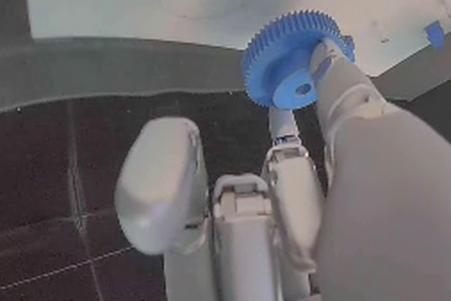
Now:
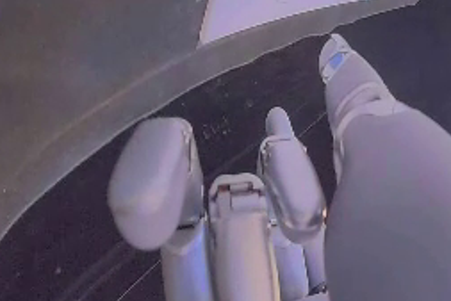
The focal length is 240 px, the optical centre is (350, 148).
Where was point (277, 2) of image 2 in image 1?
[174, 9]
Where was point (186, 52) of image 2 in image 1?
[29, 39]
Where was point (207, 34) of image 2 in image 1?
[49, 21]
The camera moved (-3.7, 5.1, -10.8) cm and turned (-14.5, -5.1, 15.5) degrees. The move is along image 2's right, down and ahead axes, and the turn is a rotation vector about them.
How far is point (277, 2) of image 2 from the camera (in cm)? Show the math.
In image 1: (174, 9)
Lens distortion: too large to triangulate
Estimated depth ≈ 20.7 cm
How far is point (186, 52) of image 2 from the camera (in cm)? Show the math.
In image 1: (29, 39)
Lens distortion: too large to triangulate
Estimated depth ≈ 16.5 cm
